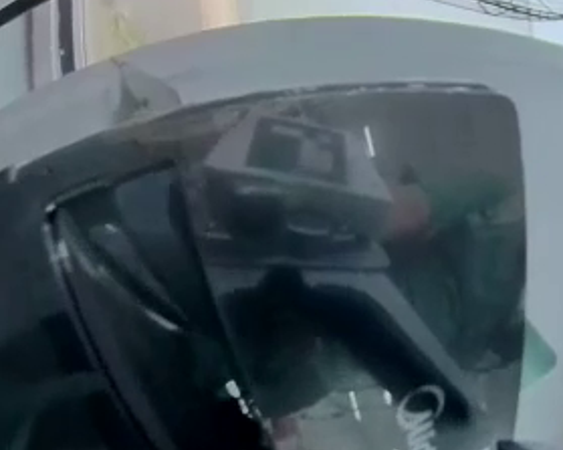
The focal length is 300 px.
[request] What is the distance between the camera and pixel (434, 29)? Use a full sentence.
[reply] The camera is separated from pixel (434, 29) by 0.723m.
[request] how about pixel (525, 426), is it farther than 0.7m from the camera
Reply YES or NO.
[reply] YES.
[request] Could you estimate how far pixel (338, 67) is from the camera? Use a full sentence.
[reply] The distance between the lens and pixel (338, 67) is 0.750m.
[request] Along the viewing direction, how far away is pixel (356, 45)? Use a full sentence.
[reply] From the lens, pixel (356, 45) is about 0.734m away.
